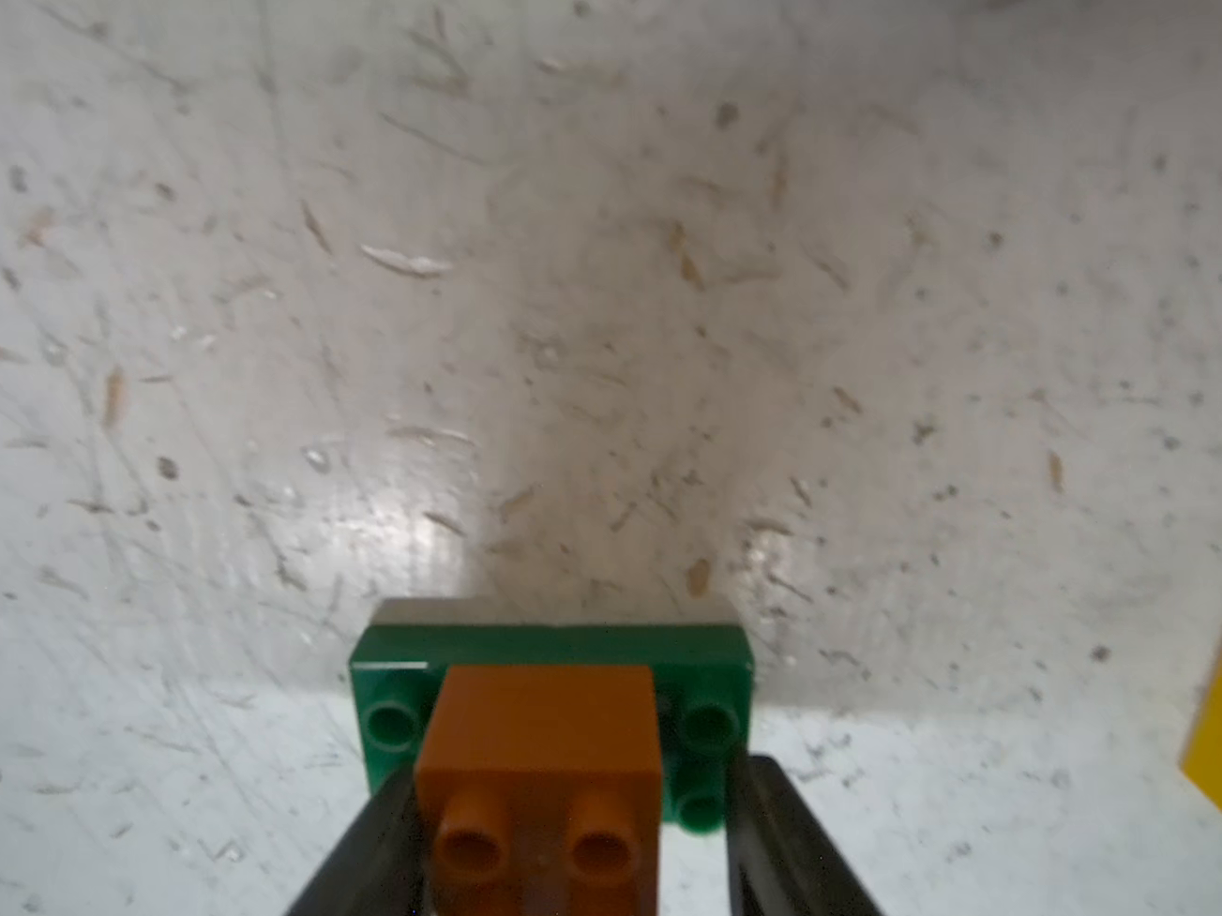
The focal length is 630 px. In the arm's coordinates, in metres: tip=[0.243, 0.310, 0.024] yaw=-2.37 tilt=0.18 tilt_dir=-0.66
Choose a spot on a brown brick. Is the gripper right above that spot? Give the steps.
Brown brick: pixel (538, 742)
Where the gripper would land: (575, 804)
Gap right in the picture: about -0.005 m
Gap up in the picture: about 0.018 m
Picture right, in the arm's axes = (cos(yaw), sin(yaw)) = (cos(-2.37), sin(-2.37)) = (-0.717, -0.697)
Picture up, in the arm's axes = (-sin(yaw), cos(yaw)) = (0.697, -0.717)
Move = gap right * picture right + gap up * picture up = -0.005 * (-0.717, -0.697) + 0.018 * (0.697, -0.717) = (0.016, -0.009) m
Goal = tip + move = (0.243, 0.310) + (0.016, -0.009) = (0.259, 0.301) m
Length of the move = sqrt(0.016^2 + (-0.009)^2) = 0.018 m
Lined up (within 0.02 m)? 0.018 < 0.02, so yes
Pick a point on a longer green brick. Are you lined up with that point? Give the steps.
Longer green brick: pixel (550, 651)
Where the gripper would land: (575, 804)
Gap right in the picture: about -0.005 m
Gap up in the picture: about 0.018 m
Picture right, in the arm's axes = (cos(yaw), sin(yaw)) = (cos(-2.37), sin(-2.37)) = (-0.717, -0.697)
Picture up, in the arm's axes = (-sin(yaw), cos(yaw)) = (0.697, -0.717)
Move = gap right * picture right + gap up * picture up = -0.005 * (-0.717, -0.697) + 0.018 * (0.697, -0.717) = (0.016, -0.009) m
Goal = tip + move = (0.243, 0.310) + (0.016, -0.009) = (0.259, 0.301) m
Length of the move = sqrt(0.016^2 + (-0.009)^2) = 0.018 m
Lined up (within 0.02 m)? 0.018 < 0.02, so yes
